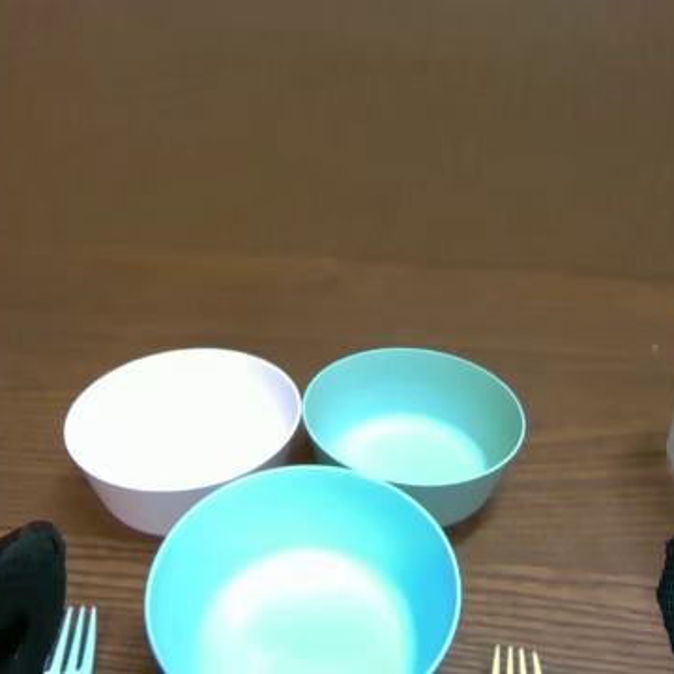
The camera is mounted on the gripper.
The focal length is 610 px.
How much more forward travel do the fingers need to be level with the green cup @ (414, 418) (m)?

0.254 m

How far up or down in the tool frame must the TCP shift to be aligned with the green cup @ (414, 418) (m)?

0.143 m down

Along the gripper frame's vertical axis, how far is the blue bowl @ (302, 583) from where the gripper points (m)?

0.151 m down

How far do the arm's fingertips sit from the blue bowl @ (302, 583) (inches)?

7.9 in

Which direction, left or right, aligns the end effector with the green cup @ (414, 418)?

right

